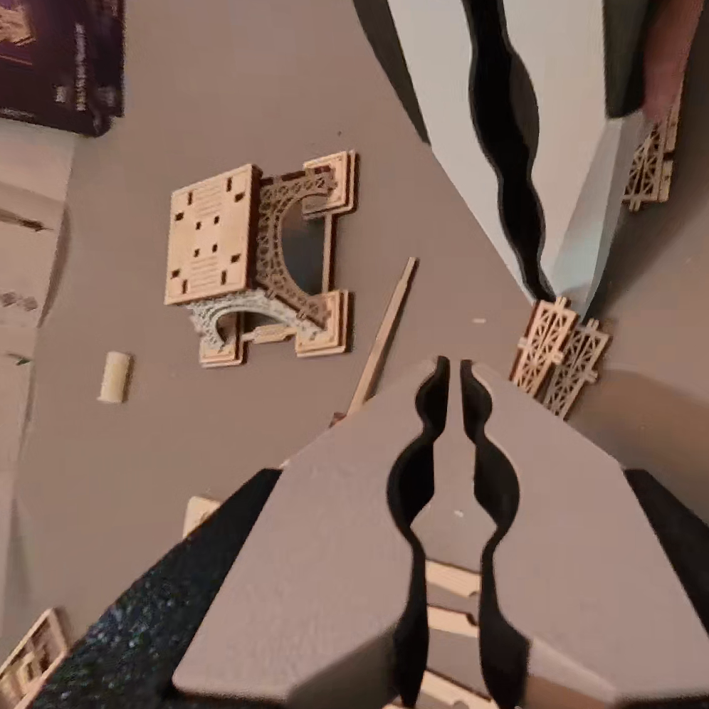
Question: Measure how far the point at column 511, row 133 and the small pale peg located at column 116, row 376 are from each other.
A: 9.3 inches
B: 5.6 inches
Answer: A

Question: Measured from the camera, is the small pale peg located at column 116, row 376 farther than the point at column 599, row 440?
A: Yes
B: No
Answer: A

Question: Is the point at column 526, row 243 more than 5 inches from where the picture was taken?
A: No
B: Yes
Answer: B

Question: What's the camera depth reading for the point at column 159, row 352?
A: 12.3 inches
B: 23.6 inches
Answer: A

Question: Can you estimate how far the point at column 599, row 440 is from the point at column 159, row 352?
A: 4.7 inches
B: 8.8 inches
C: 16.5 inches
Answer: B

